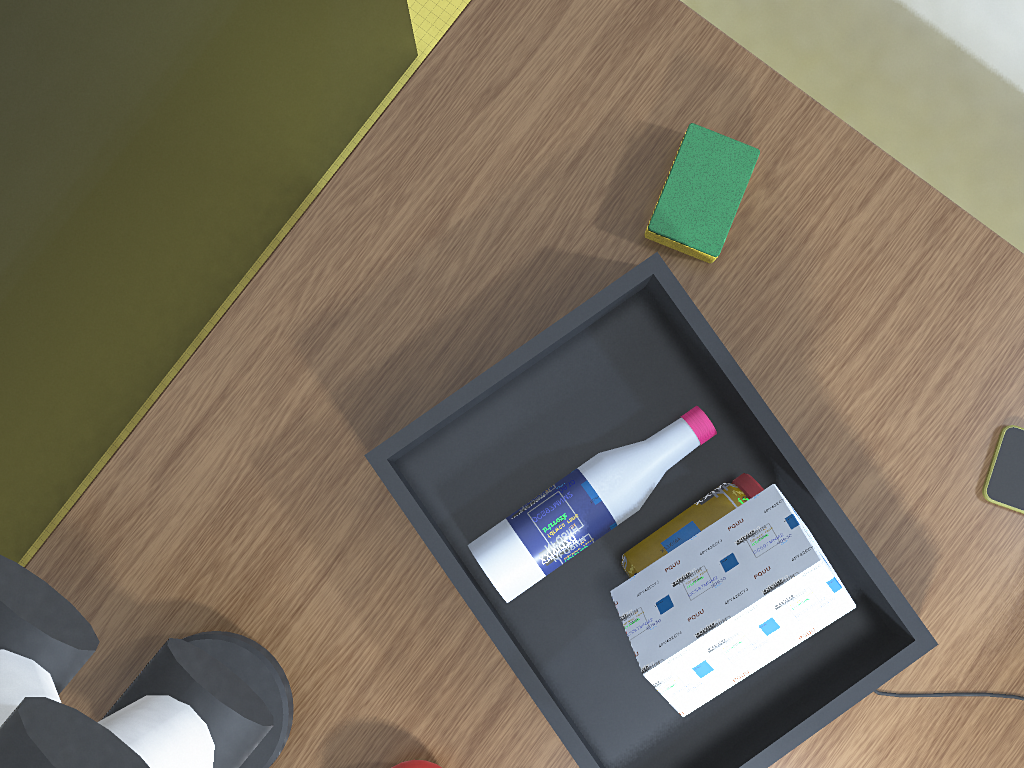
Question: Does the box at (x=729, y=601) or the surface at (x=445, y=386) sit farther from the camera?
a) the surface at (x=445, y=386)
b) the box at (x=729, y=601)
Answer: a

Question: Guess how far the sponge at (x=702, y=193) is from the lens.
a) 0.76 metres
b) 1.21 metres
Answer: b

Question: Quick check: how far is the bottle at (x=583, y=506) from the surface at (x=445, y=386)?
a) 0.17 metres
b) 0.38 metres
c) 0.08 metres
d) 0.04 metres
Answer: a

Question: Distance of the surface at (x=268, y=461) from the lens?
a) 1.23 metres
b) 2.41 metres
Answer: a

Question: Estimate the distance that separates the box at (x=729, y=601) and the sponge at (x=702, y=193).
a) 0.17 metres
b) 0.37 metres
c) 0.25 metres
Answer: b

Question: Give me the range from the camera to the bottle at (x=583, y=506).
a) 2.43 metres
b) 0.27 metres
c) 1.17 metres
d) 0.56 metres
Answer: c

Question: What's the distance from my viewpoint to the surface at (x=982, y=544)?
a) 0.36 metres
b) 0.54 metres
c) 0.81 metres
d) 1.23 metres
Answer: d

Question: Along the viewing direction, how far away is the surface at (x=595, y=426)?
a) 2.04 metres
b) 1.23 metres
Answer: b

